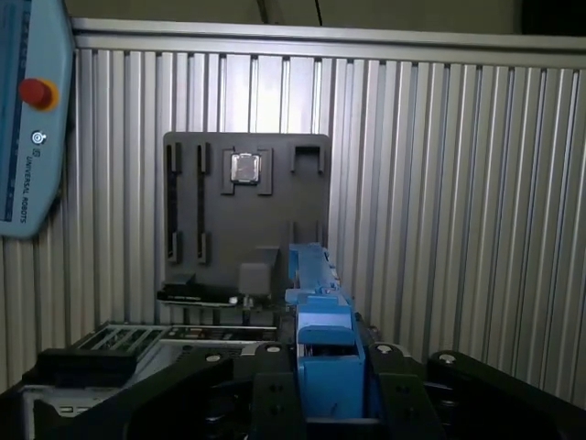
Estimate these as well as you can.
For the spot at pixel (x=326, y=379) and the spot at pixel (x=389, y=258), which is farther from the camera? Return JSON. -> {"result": "spot at pixel (x=389, y=258)"}
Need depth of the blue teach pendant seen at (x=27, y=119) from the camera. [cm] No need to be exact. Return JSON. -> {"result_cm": 42}
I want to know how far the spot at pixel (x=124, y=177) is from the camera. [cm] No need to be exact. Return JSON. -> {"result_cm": 45}
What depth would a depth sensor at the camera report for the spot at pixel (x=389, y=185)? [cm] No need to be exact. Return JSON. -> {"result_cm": 45}
